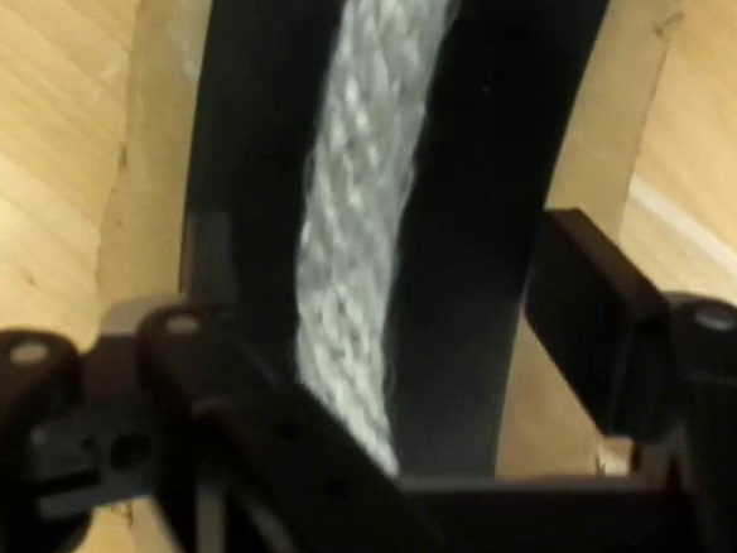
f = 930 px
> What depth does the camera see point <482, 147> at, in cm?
Estimated at 17.6 centimeters.
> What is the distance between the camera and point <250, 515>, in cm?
I'd estimate 9.3 centimeters.
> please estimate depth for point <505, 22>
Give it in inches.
6.6 inches, roughly.
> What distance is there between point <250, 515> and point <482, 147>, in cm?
roughly 10.1 centimeters
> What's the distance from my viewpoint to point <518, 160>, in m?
0.178 meters from the camera.
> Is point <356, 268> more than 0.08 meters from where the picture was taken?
Yep
